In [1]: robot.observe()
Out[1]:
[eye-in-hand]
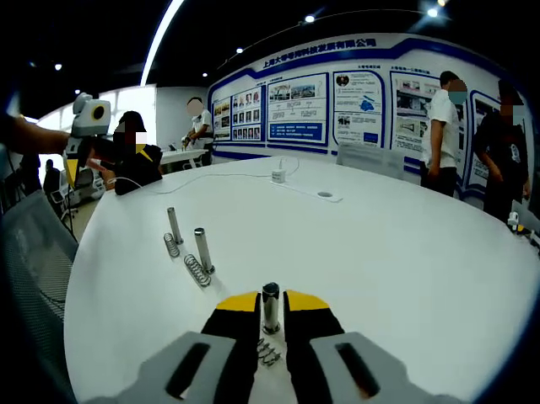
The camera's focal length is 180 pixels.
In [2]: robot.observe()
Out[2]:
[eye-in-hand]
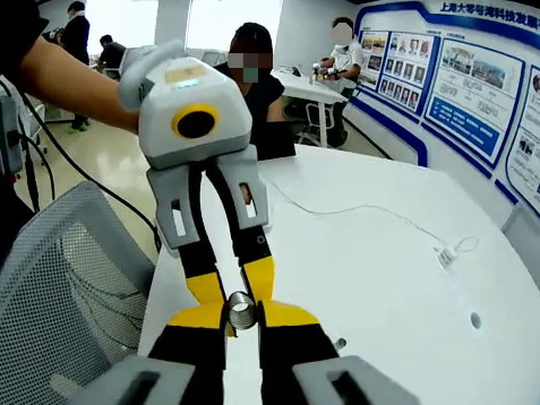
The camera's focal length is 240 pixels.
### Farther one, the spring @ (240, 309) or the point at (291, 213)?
the point at (291, 213)

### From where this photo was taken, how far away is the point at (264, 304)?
4.2 inches

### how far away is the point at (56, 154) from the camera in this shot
68.3 inches

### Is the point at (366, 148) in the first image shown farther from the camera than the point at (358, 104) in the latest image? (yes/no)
no

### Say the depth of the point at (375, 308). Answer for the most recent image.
13.0 inches

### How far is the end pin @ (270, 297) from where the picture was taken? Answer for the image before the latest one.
4.2 inches

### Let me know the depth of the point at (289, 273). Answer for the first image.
7.8 inches

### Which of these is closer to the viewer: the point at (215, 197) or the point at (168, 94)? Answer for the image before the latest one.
the point at (215, 197)

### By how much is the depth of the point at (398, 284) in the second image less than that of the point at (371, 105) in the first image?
47.4 inches

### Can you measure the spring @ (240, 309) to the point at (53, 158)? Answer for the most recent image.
107.8 inches

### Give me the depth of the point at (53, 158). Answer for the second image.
65.9 inches

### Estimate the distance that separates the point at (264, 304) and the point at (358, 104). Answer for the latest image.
173.8 inches

